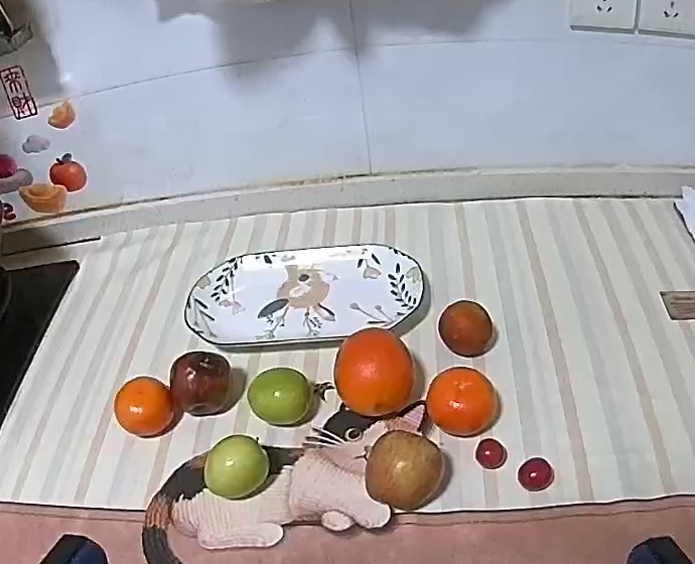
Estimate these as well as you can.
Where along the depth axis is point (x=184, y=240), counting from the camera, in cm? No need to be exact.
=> 87 centimetres.
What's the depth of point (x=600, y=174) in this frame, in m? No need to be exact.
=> 0.81 metres.
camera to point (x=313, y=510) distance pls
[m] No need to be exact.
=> 0.52 metres.
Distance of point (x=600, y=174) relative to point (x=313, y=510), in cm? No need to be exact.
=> 60 centimetres.
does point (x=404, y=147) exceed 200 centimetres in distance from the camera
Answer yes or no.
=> No.
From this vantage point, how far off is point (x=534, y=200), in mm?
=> 837 millimetres.
